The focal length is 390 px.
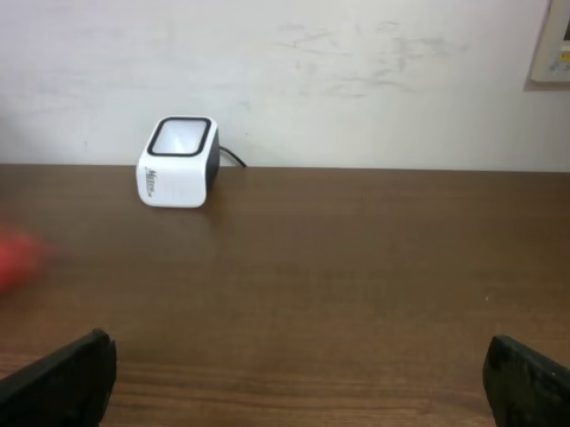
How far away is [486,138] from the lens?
59.7 centimetres

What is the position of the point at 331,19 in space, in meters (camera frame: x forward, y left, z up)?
(0.526, -0.065, 0.268)

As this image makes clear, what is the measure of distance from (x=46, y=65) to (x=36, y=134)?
0.118 meters

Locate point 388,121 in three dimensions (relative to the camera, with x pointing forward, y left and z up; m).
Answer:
(0.593, -0.162, 0.143)

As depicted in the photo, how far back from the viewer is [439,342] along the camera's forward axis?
311 millimetres

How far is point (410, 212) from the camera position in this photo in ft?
1.634

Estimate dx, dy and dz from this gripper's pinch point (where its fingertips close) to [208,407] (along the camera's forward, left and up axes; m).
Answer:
(0.170, 0.055, -0.098)

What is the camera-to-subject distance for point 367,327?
32.5cm

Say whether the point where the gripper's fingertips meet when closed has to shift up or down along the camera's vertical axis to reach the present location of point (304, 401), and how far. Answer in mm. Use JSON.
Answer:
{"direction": "down", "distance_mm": 96}

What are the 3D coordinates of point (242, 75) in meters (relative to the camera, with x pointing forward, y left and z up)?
(0.570, 0.062, 0.204)

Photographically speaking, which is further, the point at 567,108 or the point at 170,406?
the point at 567,108

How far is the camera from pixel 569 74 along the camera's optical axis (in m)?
0.541

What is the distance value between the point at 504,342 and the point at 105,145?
66.5cm

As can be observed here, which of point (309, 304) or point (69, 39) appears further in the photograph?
point (69, 39)

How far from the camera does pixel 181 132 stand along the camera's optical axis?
53.5 cm

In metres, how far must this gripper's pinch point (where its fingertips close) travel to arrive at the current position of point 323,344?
0.229

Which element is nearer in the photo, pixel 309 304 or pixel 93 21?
pixel 309 304

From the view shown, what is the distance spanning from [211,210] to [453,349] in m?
0.329

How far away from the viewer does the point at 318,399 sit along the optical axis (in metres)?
0.268

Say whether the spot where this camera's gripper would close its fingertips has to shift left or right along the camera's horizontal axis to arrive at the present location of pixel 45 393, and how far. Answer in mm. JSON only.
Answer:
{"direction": "left", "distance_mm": 47}

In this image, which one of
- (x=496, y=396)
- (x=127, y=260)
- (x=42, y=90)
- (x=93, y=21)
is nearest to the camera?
(x=496, y=396)

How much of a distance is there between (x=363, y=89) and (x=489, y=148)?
0.750ft

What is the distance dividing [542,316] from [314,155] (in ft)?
1.286

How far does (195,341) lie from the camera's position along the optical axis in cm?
31.7

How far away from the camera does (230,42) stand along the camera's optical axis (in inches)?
21.60

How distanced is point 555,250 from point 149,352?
0.432m

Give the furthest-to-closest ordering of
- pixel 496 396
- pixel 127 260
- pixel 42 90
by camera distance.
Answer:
1. pixel 42 90
2. pixel 127 260
3. pixel 496 396
